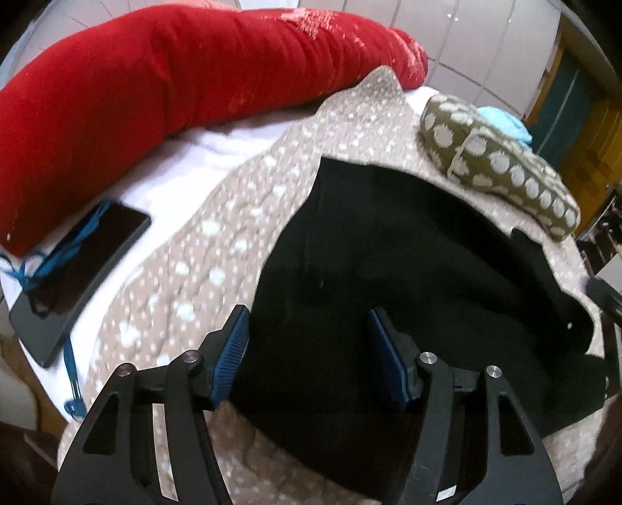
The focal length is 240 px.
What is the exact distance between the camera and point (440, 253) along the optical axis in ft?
0.545

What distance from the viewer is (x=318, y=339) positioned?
11.9 centimetres

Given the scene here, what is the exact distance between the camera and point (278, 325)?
0.125m

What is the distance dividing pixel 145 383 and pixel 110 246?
138 mm

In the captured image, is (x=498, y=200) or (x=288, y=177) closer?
(x=288, y=177)

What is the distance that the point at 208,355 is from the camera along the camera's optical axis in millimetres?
77

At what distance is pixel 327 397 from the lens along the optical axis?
10.0 centimetres

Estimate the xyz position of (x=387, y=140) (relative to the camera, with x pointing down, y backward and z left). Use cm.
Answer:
(-18.7, -34.8, -13.2)

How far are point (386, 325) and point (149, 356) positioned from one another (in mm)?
125

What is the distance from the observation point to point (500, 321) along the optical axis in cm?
13.4

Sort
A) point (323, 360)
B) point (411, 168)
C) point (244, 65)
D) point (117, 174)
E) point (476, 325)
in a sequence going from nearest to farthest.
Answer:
point (323, 360) < point (476, 325) < point (117, 174) < point (244, 65) < point (411, 168)

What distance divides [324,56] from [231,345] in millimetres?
377

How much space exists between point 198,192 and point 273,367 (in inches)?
6.77

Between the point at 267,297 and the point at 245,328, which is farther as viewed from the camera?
the point at 267,297

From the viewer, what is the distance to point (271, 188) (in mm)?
203

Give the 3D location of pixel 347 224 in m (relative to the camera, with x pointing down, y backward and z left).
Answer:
(-0.022, -0.178, -0.030)

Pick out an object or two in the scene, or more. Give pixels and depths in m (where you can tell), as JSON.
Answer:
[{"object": "beige dotted quilt", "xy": [218, 249], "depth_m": 0.160}, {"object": "light blue cloth", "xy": [505, 122]}, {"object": "white sheet", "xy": [187, 171], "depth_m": 0.217}, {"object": "black pants", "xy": [408, 249], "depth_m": 0.169}, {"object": "dark phone", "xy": [78, 280]}, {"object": "blue cord", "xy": [47, 264]}]

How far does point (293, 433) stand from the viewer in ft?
0.306
